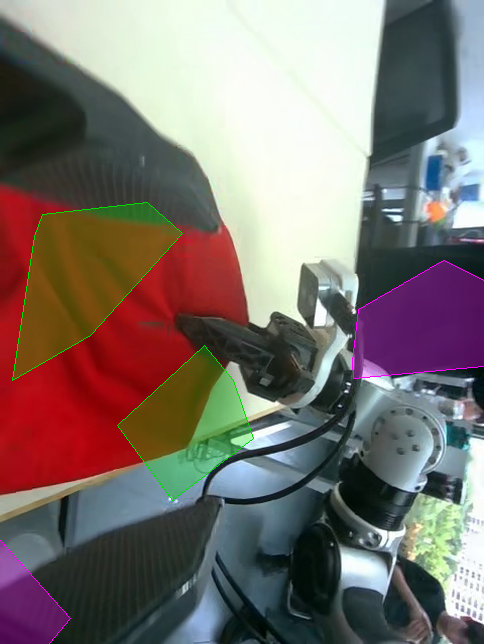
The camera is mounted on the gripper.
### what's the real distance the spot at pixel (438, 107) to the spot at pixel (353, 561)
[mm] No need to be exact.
1113

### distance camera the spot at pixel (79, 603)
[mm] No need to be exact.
66

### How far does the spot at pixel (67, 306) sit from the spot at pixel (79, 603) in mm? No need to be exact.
187

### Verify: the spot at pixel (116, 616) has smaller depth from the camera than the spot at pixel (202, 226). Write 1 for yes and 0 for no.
1

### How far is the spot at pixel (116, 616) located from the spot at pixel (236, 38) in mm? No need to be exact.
426

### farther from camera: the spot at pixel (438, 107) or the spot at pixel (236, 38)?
spot at pixel (438, 107)

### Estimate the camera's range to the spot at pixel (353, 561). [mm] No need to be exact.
311

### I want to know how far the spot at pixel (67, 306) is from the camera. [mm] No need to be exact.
228

